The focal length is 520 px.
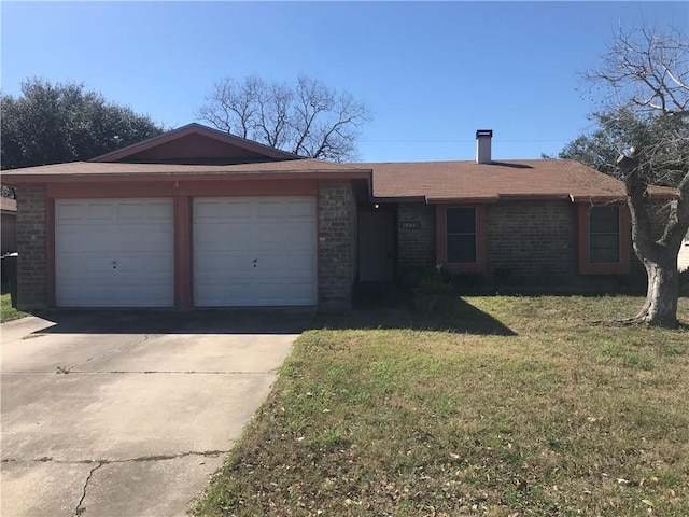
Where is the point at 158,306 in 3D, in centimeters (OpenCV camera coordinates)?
(-369, 95, 1041)

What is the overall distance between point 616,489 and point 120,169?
9916mm

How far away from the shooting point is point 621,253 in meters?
13.7

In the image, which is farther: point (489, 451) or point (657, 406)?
point (657, 406)

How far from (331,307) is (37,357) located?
4874 mm

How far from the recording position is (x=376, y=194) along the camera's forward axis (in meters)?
14.6

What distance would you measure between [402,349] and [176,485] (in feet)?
12.9

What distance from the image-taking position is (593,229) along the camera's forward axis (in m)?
13.8

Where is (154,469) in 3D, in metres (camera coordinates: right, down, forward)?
(-1.34, 1.48, 3.68)

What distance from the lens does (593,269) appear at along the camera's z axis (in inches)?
538

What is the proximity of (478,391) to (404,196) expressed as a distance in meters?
9.35

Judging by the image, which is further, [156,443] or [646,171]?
[646,171]

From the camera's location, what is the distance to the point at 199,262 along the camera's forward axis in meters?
10.4

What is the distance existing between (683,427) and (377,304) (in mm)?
7367

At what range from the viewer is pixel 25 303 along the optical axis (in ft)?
34.0

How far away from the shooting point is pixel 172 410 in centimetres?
481

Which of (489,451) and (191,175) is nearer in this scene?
(489,451)

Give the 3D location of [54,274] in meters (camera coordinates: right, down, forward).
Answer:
(-5.77, 0.31, 10.41)

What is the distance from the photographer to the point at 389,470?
11.6 ft

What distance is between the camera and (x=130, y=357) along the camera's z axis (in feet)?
22.4

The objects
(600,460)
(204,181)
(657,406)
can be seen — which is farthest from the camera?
(204,181)

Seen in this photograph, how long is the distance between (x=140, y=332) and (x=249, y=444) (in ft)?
16.9

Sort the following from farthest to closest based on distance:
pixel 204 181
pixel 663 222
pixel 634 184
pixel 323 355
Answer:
pixel 663 222, pixel 204 181, pixel 634 184, pixel 323 355
